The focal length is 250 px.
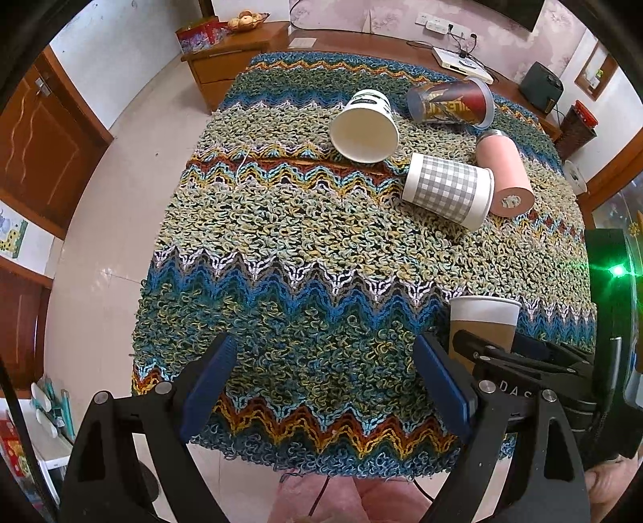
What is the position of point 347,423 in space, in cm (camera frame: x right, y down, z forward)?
(2.3, 14.1, 19.5)

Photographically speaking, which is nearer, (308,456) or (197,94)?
(308,456)

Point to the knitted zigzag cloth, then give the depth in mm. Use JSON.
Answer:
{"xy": [305, 250], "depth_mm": 241}

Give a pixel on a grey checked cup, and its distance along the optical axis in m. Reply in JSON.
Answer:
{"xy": [448, 186], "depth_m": 0.199}

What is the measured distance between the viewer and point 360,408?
19.8 centimetres

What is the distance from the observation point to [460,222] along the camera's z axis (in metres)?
0.220

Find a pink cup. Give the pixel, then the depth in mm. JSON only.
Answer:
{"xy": [506, 172], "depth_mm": 205}

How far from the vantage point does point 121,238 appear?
0.972 meters

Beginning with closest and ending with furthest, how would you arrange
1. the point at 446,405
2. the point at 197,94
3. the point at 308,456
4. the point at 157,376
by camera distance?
the point at 446,405
the point at 308,456
the point at 157,376
the point at 197,94

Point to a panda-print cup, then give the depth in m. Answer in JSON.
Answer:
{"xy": [365, 124], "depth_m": 0.217}

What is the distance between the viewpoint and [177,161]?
1091 millimetres

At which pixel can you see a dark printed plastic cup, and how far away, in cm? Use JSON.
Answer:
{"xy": [451, 105], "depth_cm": 24.4}

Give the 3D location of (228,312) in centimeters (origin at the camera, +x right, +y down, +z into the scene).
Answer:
(-9.1, 4.2, 22.4)

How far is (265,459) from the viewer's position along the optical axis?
0.181 meters

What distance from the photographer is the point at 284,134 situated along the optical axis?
11.13 inches

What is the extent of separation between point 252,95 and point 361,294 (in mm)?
350

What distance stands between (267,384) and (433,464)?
0.190m

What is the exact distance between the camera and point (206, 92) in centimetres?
101.2

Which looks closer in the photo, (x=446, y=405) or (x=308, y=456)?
(x=446, y=405)

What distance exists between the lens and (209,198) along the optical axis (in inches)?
10.11

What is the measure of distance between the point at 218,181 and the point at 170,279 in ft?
0.429

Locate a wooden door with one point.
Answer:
(40, 133)

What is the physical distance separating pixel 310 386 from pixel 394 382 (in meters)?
0.078
